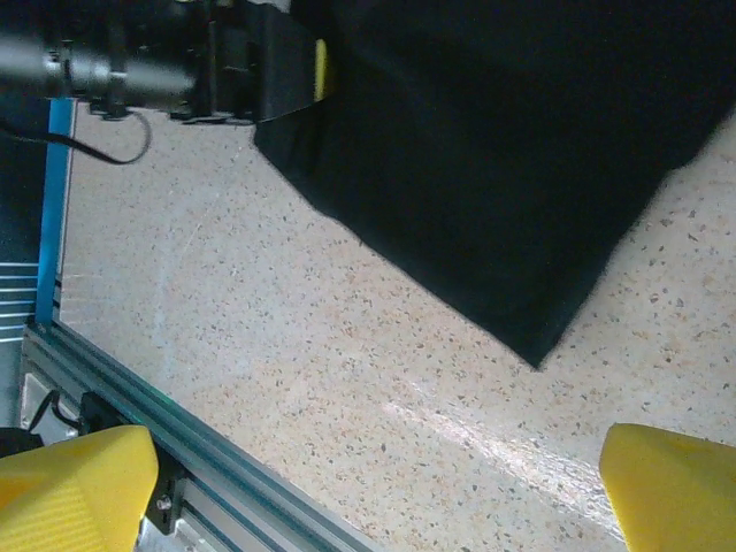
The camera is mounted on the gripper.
Between pixel [690, 129] and pixel [322, 92], the nearer to the camera turns out to be pixel [690, 129].
The depth of pixel [162, 304] is 17.0 in.
Taking depth into account, pixel [690, 129] and pixel [115, 37] are 10.0 in apart.
Looking through the camera, pixel [115, 37] is about 7.9 in away.
The distance separating pixel [512, 136] and pixel [225, 346] is roughly 10.8 in.
